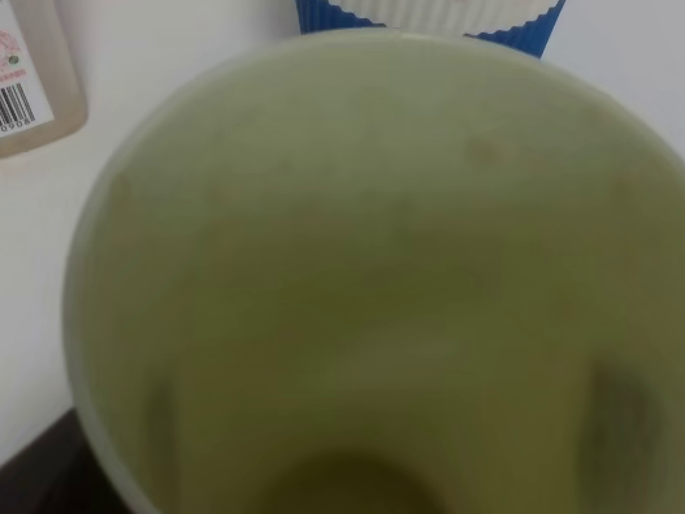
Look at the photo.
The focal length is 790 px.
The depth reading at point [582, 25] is 28.8 centimeters.
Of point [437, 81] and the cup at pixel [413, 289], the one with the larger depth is the cup at pixel [413, 289].
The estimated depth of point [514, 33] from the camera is 18.6 centimeters.
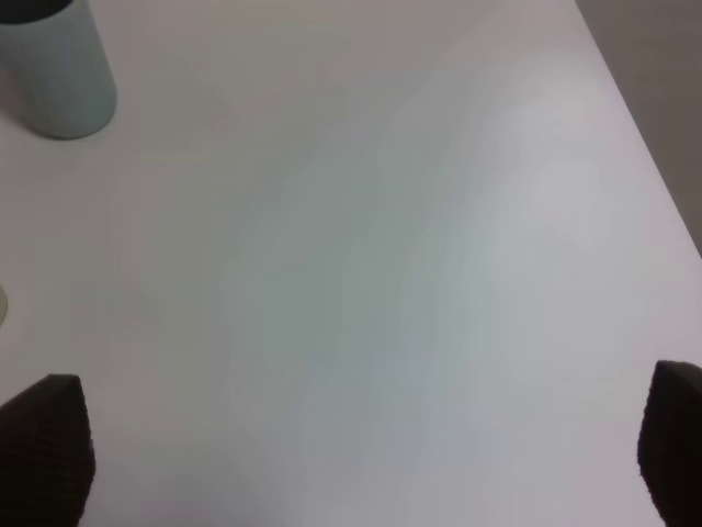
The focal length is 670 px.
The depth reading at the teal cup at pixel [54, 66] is 41.4 centimeters.
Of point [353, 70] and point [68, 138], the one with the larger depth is point [353, 70].
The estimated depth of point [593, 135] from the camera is 48.1 centimeters.
